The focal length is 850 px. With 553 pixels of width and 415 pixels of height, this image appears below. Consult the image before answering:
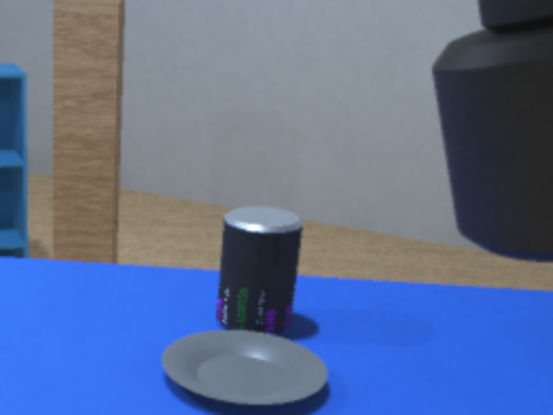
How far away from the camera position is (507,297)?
0.984 m

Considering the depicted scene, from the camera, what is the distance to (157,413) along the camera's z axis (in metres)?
0.650

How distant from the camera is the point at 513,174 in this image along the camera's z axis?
0.722 feet

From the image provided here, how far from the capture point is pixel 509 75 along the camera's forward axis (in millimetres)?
213

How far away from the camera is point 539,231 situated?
22.0cm

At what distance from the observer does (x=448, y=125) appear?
0.239m

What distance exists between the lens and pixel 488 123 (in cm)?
22.1

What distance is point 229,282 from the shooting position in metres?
0.805
